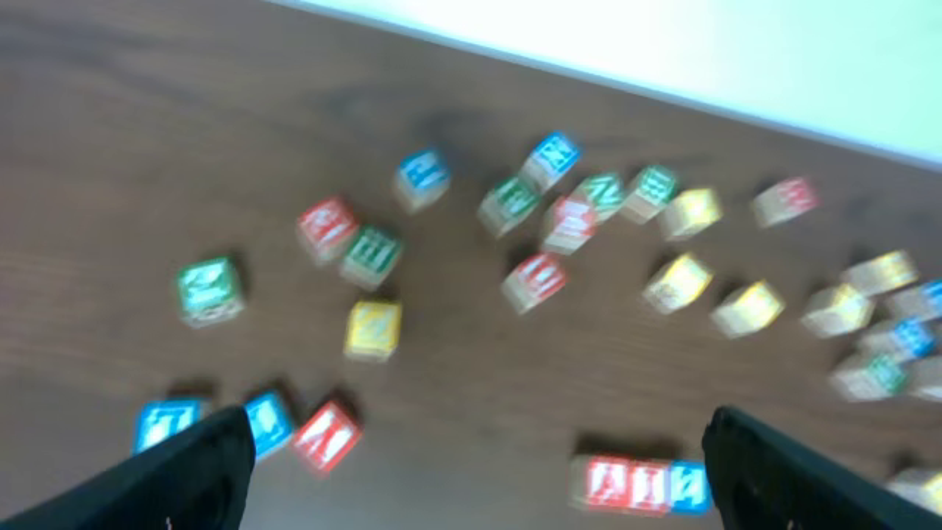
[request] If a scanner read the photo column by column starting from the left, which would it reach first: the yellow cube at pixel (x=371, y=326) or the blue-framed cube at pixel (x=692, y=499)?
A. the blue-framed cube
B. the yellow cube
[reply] B. the yellow cube
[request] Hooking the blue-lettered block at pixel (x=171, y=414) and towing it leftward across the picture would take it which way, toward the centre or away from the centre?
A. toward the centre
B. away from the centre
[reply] B. away from the centre
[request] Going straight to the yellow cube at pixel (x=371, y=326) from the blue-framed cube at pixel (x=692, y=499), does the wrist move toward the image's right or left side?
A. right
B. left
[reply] B. left
